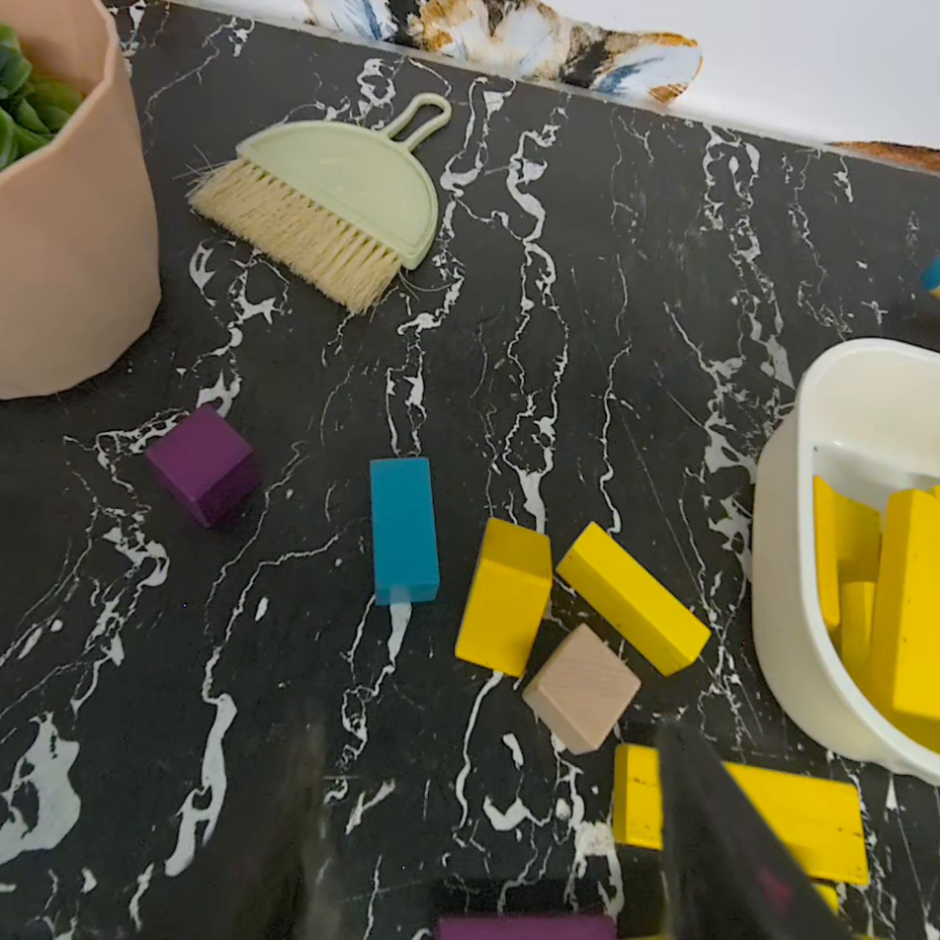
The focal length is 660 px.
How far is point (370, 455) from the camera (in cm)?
30.2
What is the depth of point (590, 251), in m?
0.38
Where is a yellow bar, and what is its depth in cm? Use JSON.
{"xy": [650, 619], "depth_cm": 25.5}
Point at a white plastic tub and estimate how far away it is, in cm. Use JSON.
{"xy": [901, 417], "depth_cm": 31.4}
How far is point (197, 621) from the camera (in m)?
0.26
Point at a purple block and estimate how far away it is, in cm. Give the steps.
Position in the image: (203, 463)
Edge pixels: (173, 429), (238, 502)
Size in pixels = √((238 − 173)² + (502 − 429)²) = 98 px
Actual size ≈ 3.7 cm
Distance from the camera = focal length × actual size / size in pixels = 660 × 3.7 / 98 = 24.9 cm
